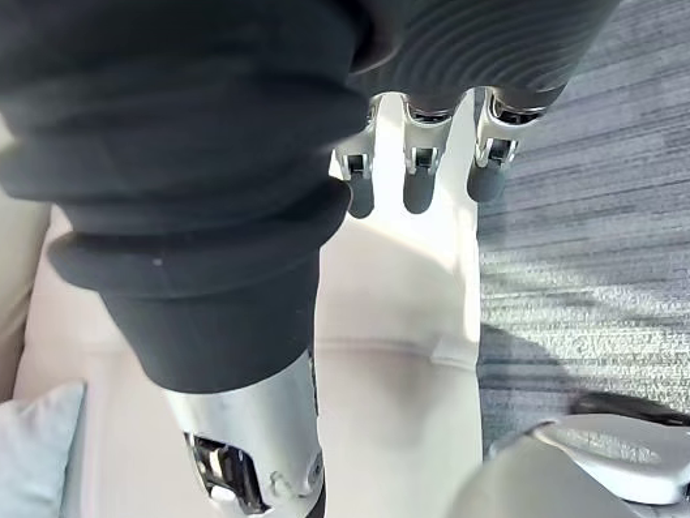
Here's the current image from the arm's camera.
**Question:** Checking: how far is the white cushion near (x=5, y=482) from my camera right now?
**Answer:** 404 mm.

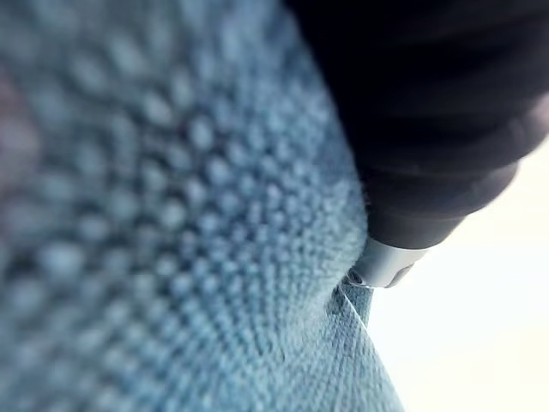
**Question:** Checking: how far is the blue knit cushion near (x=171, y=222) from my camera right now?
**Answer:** 41 mm.

